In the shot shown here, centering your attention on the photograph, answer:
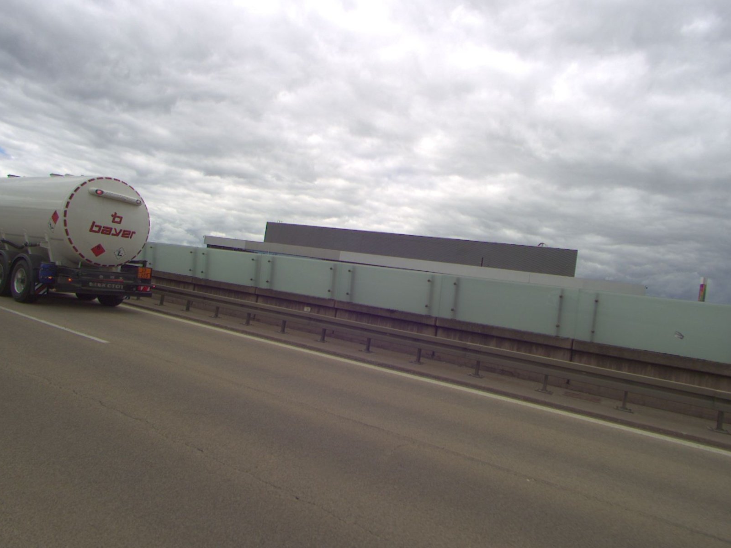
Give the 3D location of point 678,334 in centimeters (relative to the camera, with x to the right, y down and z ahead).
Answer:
(574, 108, 828)

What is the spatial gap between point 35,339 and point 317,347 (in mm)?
5255

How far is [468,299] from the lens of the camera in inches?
416

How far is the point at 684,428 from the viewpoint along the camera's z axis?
22.8 ft

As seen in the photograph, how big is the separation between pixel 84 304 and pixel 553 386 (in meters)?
12.5

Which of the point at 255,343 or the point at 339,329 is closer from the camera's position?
the point at 255,343

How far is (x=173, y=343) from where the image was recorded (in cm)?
861

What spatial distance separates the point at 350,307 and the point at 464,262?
66115 mm

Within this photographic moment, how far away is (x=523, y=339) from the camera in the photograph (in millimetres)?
9663

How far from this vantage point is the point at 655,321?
8.58 metres

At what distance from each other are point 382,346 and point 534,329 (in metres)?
3.74

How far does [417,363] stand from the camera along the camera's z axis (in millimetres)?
9801

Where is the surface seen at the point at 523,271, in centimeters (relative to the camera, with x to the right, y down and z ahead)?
(2264, -24, 6455)

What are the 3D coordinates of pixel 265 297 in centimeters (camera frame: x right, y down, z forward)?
(-307, 72, 1377)

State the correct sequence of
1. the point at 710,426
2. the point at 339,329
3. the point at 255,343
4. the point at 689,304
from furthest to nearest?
1. the point at 339,329
2. the point at 255,343
3. the point at 689,304
4. the point at 710,426

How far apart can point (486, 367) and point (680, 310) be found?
151 inches

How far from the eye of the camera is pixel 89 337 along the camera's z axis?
800cm

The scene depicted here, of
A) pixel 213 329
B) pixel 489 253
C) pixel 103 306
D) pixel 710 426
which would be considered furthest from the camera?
pixel 489 253

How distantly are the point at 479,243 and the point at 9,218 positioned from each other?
69.4 metres

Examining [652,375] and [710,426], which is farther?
[652,375]

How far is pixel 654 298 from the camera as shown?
338 inches

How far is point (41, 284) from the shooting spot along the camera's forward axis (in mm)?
10711
